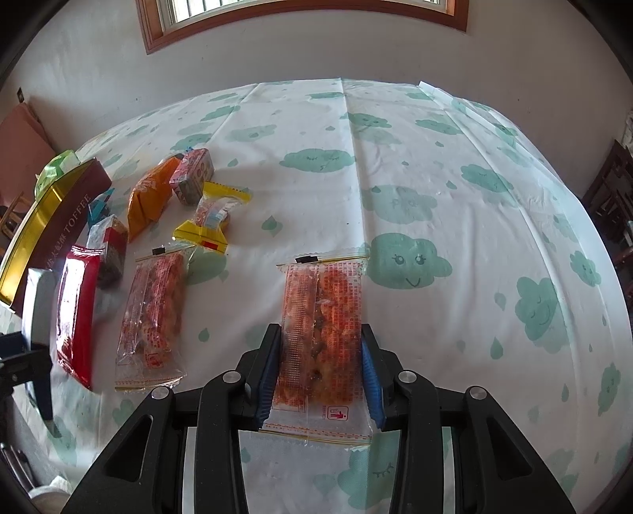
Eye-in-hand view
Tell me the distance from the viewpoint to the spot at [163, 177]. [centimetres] 18.2 centimetres
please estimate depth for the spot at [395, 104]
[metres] 0.312 metres
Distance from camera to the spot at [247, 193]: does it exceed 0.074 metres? yes
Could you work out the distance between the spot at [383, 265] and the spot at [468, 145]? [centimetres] 24.1 centimetres
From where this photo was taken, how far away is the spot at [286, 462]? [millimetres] 93 millimetres
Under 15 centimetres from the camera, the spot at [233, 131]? no
